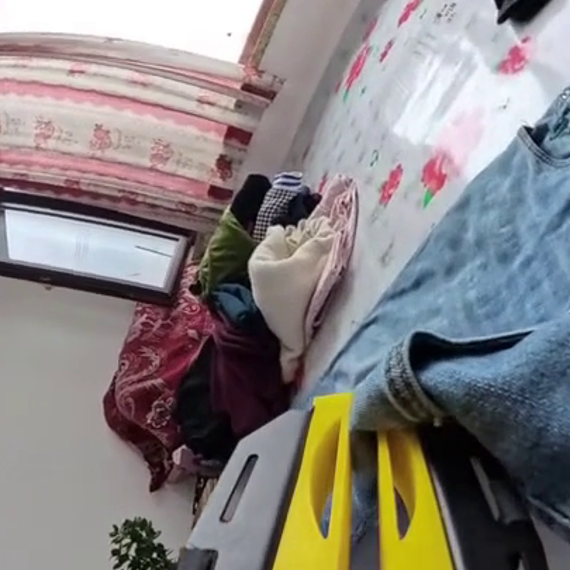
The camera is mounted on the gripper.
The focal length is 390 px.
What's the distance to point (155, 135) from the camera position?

Its depth is about 2.36 m.

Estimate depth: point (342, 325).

Estimated at 0.90 m.

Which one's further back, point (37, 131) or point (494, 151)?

Point (37, 131), it's more distant.

